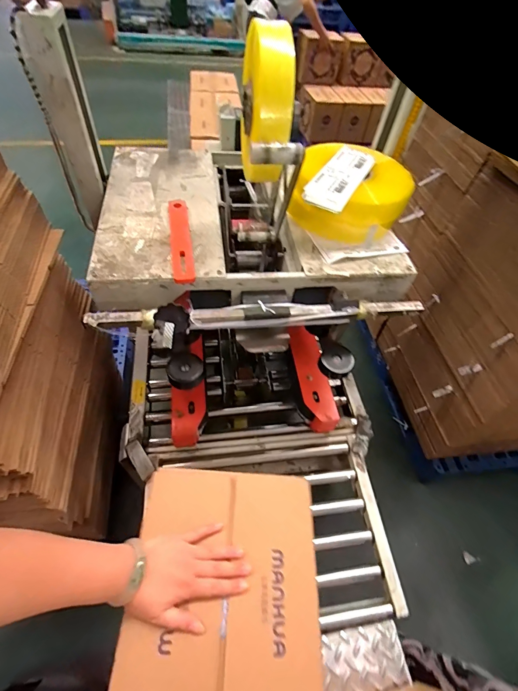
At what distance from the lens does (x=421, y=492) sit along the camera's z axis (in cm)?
144.0

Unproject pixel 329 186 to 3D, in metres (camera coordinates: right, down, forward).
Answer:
(0.149, -0.338, 0.714)

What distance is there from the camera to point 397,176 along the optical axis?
0.781 m

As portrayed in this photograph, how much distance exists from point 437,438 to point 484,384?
0.329 m

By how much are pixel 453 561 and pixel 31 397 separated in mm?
1605

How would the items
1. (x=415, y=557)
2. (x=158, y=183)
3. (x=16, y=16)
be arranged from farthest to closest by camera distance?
1. (x=415, y=557)
2. (x=158, y=183)
3. (x=16, y=16)

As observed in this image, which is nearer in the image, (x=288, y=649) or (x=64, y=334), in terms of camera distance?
(x=288, y=649)

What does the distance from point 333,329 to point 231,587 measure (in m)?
0.522

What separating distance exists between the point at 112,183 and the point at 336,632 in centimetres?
115.7

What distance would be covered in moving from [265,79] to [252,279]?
0.323 meters

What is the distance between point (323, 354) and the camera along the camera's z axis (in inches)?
30.78

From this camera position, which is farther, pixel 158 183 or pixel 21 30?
pixel 158 183

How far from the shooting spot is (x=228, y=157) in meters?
1.014

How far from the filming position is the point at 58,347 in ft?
2.748

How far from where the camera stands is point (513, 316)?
95.9cm

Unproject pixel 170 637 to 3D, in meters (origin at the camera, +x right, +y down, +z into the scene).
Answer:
(-0.117, 0.385, 0.442)

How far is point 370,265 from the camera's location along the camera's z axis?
28.92 inches

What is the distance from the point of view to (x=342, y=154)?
81.6 cm

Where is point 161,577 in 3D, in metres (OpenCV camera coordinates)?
(-0.130, 0.310, 0.448)

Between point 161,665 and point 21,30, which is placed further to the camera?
point 21,30

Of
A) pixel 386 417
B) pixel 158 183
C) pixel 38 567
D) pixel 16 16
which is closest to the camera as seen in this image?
pixel 38 567

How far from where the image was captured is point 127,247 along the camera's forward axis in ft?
2.301

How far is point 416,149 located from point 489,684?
157.4 centimetres
